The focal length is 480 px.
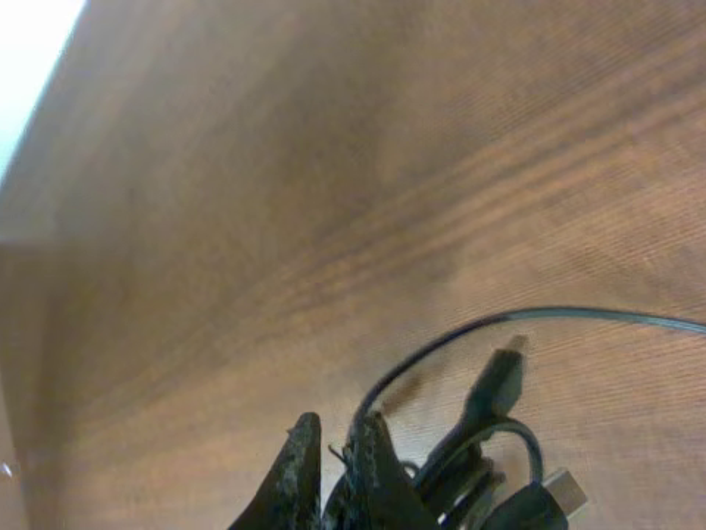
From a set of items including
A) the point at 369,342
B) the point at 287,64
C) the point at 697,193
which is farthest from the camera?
the point at 287,64

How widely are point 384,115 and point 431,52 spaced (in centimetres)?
4.1

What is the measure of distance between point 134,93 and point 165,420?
1.028 ft

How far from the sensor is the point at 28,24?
51.0 cm

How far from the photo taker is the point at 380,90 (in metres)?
0.267

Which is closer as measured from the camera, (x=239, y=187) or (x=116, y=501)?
(x=239, y=187)

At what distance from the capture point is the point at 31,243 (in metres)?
0.676

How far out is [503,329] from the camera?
0.229 m

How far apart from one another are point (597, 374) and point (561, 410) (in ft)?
0.078

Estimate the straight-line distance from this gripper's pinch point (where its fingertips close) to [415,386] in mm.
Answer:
176

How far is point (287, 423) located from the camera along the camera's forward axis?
0.335 m

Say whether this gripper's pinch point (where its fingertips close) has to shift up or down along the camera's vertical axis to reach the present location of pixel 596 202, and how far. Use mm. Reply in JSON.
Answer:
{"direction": "up", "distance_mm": 61}

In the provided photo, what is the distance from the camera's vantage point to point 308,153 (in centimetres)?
30.7

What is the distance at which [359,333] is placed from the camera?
0.288m

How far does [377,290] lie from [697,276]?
0.151m

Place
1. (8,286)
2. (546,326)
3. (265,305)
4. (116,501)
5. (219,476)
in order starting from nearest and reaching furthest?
(546,326) → (265,305) → (219,476) → (116,501) → (8,286)

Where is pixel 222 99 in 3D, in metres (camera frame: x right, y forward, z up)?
(-0.100, 0.363, 0.127)

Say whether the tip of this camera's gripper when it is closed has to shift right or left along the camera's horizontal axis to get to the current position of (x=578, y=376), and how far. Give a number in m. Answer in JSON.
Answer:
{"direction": "right", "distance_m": 0.100}

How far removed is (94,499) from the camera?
577 mm

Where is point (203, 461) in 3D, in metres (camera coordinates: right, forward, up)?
(-0.129, 0.409, -0.170)

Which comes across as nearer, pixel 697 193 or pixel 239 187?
pixel 697 193

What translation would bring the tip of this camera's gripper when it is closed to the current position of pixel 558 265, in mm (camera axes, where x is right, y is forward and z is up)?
(92, 117, 34)

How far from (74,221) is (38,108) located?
0.187m

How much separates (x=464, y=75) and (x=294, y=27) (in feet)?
0.435

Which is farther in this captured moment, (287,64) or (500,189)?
(287,64)

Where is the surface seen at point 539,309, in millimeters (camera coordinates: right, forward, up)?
(85, 218, -20)

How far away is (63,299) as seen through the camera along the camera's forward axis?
60.6 cm
